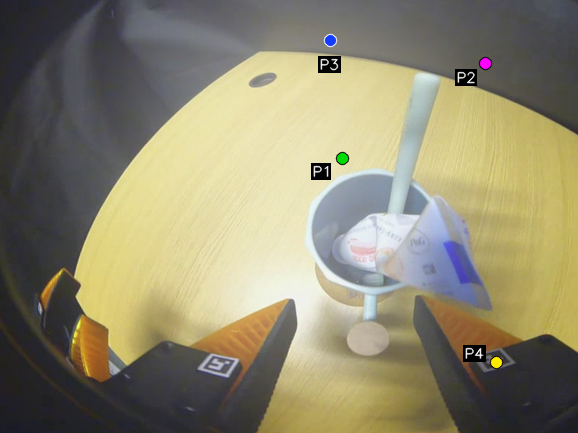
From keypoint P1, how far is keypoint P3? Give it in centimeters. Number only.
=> 31.0
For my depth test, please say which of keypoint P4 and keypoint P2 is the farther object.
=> keypoint P2
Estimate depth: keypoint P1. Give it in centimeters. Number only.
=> 28.5
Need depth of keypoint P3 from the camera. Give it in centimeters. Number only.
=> 34.4
